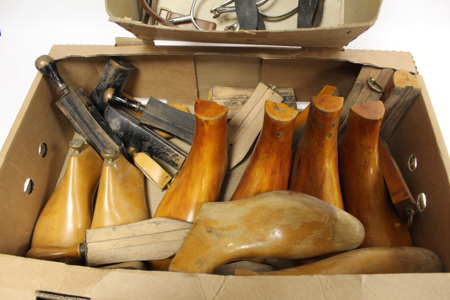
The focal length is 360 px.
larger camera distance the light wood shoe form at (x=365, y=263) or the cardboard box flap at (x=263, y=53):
cardboard box flap
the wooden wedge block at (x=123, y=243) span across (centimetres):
4.5
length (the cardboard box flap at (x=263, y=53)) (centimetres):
54.6
